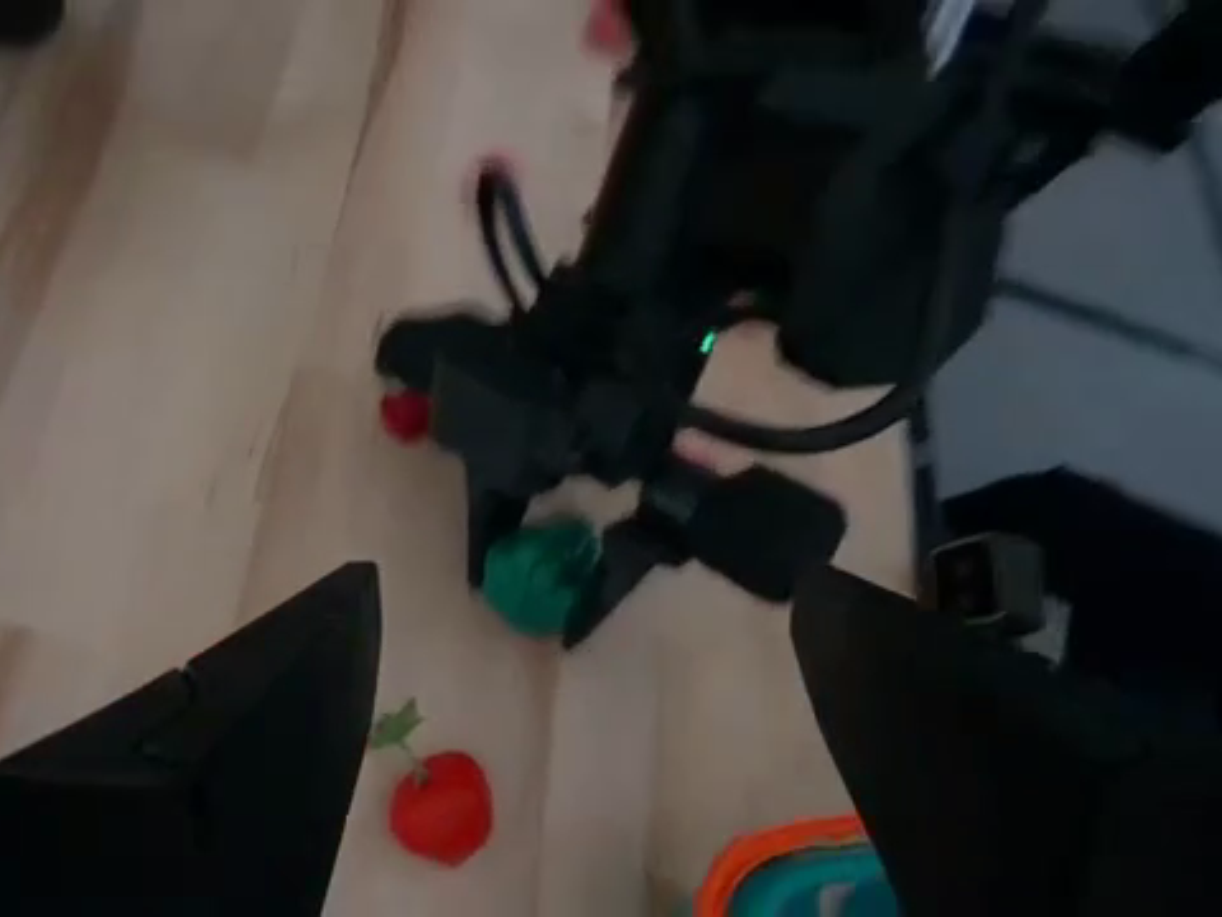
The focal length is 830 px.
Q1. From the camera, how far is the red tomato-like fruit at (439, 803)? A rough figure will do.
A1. 12 inches

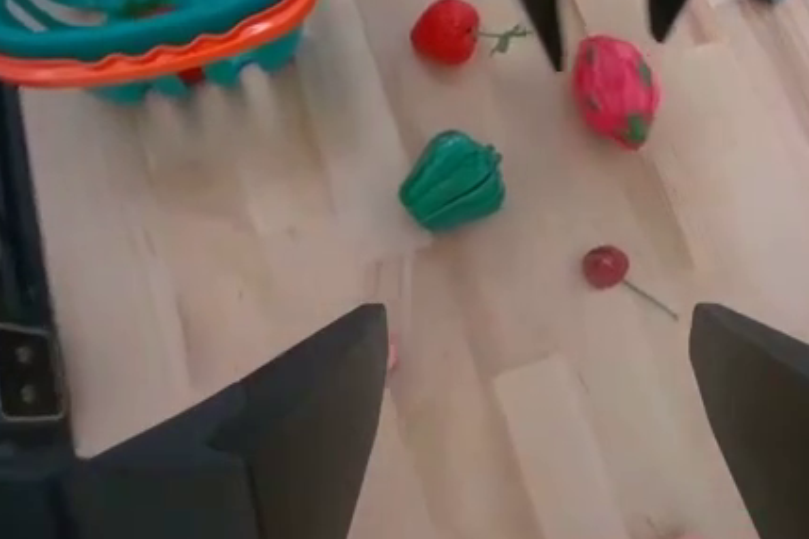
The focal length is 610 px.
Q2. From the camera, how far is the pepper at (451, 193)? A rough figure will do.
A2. 12 inches

